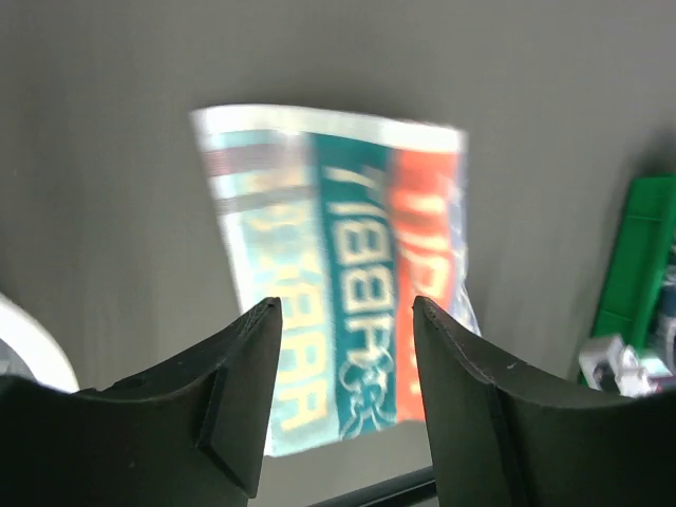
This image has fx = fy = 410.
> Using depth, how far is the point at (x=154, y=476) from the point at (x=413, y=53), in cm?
32.8 centimetres
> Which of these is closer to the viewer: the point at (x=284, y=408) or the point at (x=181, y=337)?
The point at (x=181, y=337)
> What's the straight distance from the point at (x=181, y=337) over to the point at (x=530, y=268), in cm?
35.9 centimetres
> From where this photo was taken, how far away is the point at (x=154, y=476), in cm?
5.9 centimetres
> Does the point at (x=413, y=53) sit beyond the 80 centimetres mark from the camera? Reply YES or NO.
NO
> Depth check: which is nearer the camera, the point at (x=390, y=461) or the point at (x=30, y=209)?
The point at (x=30, y=209)
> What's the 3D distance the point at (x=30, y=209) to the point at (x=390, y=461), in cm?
36.5 centimetres
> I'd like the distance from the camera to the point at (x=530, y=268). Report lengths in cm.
44.8 centimetres
